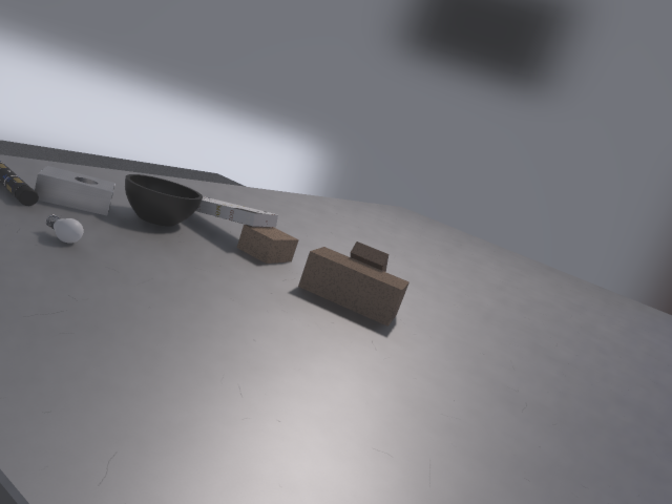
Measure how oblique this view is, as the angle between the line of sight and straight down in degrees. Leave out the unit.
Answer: 77
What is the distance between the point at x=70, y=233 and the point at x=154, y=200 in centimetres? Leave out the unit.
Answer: 13
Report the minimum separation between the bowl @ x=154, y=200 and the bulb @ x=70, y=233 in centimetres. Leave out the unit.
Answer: 11
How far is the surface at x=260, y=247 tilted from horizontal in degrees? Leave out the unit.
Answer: 90
